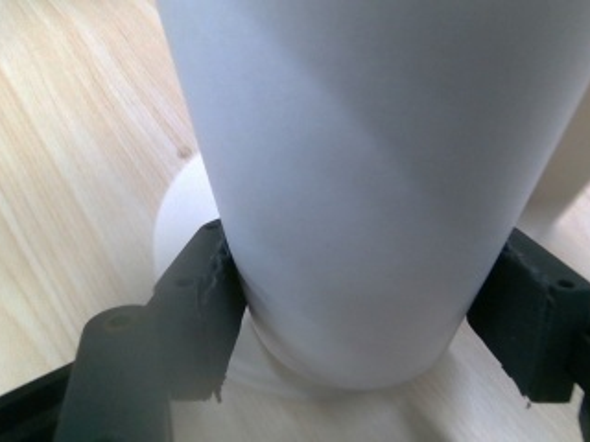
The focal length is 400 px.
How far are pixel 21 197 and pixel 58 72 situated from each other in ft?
0.26

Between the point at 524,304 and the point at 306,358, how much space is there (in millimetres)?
44

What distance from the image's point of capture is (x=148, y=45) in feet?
0.70

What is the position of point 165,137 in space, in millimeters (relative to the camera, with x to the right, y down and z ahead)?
(-54, -35, 172)

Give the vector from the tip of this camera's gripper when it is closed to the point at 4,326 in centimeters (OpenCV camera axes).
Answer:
(-10.3, 2.6, 1.5)

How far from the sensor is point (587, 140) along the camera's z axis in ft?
0.34

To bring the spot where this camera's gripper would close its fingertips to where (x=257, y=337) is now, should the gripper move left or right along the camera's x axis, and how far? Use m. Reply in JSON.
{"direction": "left", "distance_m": 0.026}

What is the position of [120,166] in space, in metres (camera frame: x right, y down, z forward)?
(-0.069, -0.022, 0.163)

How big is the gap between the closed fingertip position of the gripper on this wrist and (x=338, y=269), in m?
0.05

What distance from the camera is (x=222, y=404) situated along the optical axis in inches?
4.37

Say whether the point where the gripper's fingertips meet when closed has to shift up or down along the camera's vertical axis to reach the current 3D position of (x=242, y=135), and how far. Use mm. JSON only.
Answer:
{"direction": "up", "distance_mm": 17}

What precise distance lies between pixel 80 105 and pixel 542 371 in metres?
0.20

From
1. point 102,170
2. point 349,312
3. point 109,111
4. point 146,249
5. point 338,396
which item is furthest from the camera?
point 109,111

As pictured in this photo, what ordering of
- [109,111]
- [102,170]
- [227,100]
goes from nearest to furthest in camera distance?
[227,100]
[102,170]
[109,111]

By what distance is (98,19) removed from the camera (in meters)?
0.23

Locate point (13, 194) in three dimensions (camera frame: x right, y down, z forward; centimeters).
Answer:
(-10.5, -1.0, 15.6)

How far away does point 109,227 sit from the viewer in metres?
0.15

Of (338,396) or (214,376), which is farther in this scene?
(338,396)

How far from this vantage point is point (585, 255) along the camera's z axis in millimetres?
133

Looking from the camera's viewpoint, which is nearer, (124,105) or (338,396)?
(338,396)

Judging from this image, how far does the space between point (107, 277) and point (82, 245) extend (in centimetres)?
1.7

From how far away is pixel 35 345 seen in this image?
123mm

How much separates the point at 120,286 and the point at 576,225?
16.0cm

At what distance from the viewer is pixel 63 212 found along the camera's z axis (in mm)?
151

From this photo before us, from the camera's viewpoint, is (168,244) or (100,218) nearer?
(168,244)

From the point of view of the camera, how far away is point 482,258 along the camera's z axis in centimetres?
6.4

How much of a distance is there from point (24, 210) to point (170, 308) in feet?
0.38
